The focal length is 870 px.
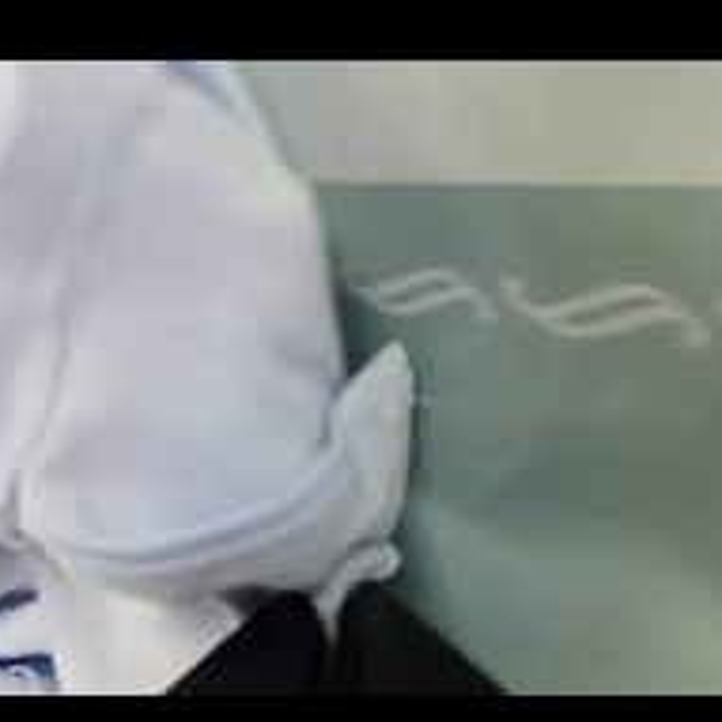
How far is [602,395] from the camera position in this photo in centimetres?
14.2

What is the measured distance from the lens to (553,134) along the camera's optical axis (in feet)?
0.431

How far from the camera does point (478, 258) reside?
5.81 inches

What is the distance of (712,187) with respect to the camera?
12.1 cm

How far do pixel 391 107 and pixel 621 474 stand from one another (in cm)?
7.2

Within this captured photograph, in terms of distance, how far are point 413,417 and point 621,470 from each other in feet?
0.133

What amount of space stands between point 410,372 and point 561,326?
0.032 m

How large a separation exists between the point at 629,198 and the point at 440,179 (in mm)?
32

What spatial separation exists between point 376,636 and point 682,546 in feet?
0.178

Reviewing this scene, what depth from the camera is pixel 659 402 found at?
0.136 metres

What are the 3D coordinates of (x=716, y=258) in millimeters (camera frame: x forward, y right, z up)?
(124, 49, 14)

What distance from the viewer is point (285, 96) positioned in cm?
16.3

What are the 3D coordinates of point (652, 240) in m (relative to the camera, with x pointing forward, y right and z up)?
(0.129, 0.042, 0.017)

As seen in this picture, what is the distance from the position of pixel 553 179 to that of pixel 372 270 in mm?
40

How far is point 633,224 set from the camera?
0.424 ft

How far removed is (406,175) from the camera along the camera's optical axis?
151 millimetres

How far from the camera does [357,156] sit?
0.157m

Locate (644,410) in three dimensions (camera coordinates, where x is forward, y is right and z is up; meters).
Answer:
(0.138, 0.044, -0.008)
